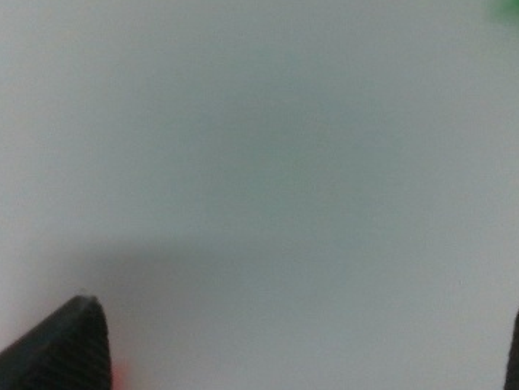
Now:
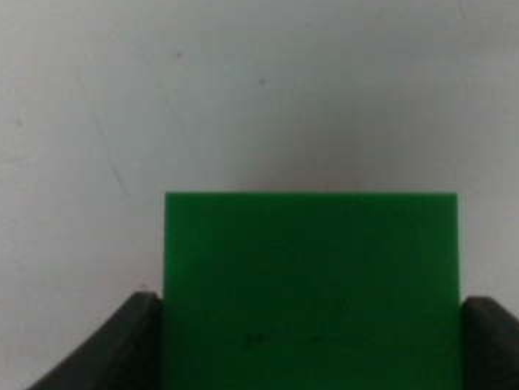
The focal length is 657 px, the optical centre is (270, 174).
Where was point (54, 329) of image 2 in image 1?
out of view
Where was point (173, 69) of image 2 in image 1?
out of view
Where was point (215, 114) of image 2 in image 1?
out of view
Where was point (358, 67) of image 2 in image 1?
[113, 212]
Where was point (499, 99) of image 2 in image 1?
[227, 242]
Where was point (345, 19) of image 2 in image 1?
[103, 171]
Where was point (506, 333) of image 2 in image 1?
on the gripper
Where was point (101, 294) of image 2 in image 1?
out of view
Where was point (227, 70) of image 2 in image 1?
out of view
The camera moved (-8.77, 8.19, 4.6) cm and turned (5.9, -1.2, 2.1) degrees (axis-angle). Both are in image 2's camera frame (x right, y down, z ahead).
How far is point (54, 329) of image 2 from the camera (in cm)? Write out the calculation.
In image 1: out of view, so can't triangulate
Estimated depth ~ 21.1 cm
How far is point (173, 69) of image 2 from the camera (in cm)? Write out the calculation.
In image 1: out of view, so can't triangulate
Estimated depth ~ 21.7 cm
